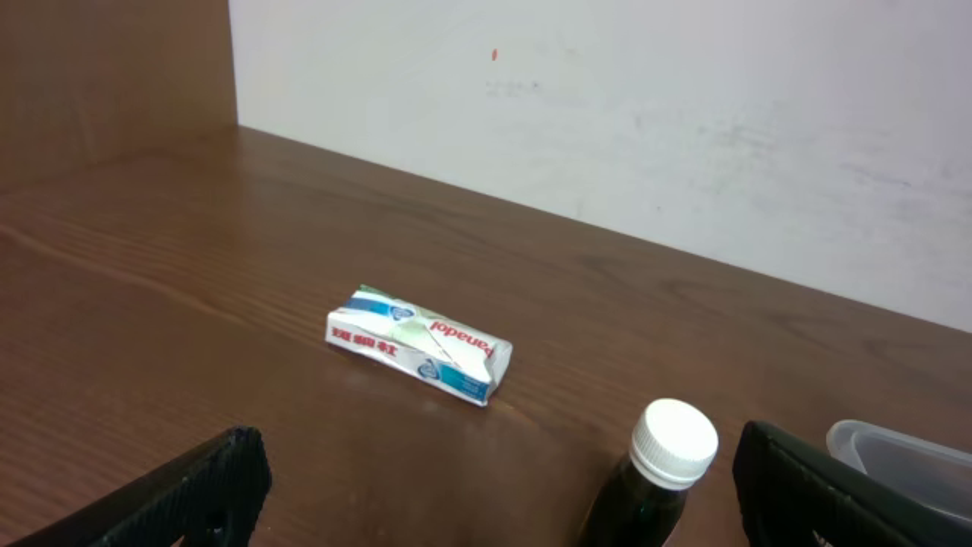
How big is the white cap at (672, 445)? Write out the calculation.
Actual size ≈ 3.3 cm
Edges: (654, 481), (692, 407)
Size in pixels = sqrt((692 - 654)^2 + (481 - 407)^2) = 83 px
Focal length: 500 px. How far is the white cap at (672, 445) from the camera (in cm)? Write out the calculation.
Depth = focal length * actual size / size in pixels = 500 * 3.3 / 83 = 19.9 cm
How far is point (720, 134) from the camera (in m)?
0.520
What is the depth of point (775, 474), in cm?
7.4
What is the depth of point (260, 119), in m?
0.669
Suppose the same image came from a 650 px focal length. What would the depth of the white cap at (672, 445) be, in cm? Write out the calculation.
Depth = focal length * actual size / size in pixels = 650 * 3.3 / 83 = 25.8 cm
